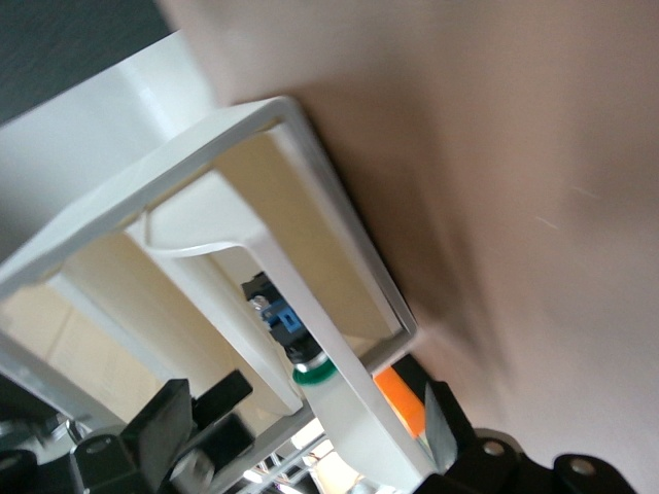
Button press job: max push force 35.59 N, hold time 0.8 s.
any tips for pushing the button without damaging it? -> press straight on, gently
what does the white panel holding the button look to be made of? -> It looks like smooth white plastic.
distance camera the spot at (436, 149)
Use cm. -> Somewhere near 18.9 cm.
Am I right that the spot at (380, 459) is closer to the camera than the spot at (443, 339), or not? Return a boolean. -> True
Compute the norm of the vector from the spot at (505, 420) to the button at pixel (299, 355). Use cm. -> 19.4 cm
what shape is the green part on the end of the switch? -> round, like a disc
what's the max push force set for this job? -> 35.59 N
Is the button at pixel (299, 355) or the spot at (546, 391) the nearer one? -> The spot at (546, 391).
